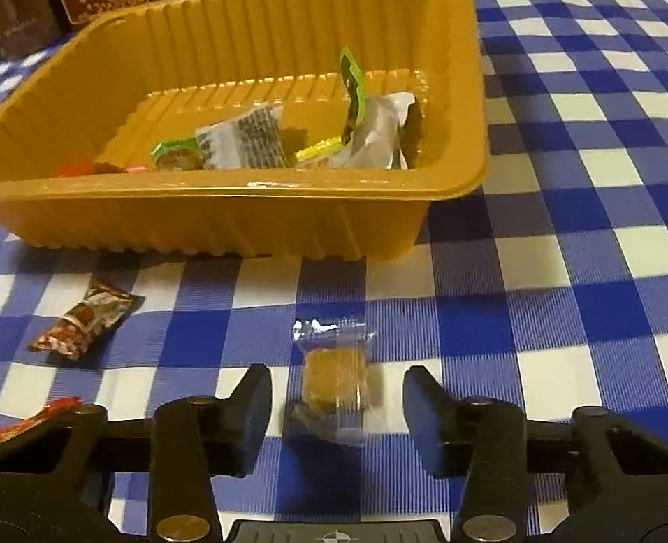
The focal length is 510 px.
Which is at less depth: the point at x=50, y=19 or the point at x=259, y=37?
The point at x=259, y=37.
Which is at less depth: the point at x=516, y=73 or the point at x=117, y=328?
The point at x=117, y=328.
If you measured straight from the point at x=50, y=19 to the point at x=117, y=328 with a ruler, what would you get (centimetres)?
Approx. 46.9cm.
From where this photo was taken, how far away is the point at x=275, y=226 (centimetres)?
Approx. 20.0cm.
